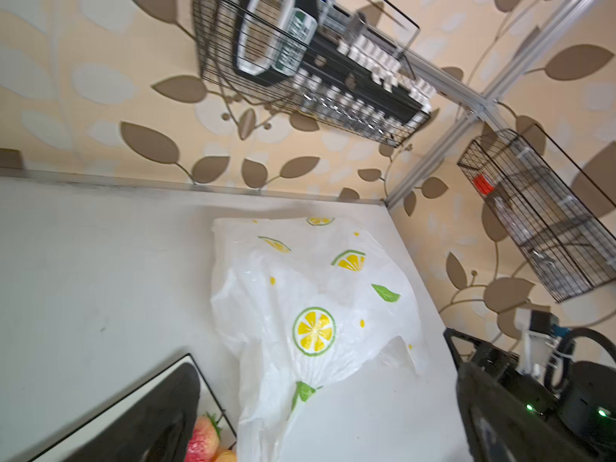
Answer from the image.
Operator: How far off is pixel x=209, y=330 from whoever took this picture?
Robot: 47.5 centimetres.
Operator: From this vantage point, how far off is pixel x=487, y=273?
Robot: 69.3 centimetres.
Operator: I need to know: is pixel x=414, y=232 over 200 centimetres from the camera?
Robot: No.
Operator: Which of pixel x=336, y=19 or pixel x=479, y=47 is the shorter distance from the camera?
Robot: Pixel x=336, y=19.
